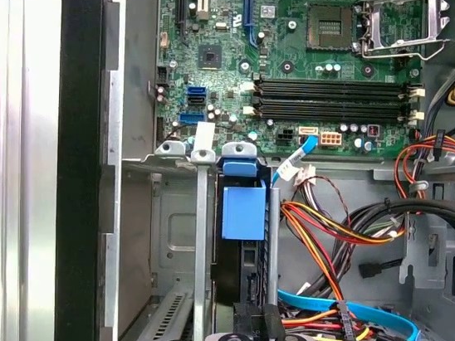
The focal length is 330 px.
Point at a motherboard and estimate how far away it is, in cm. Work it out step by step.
Location: (265, 62)
Opposite edges: (157, 72), (419, 72)
Span in the image = 419 - 157 = 262 px
Real span ~ 24.1 cm
Depth = focal length * real span / span in the image = 330 * 24.1 / 262 = 30.4 cm
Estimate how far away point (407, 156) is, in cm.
28.6
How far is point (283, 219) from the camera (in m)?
0.316
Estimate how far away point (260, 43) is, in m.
0.300
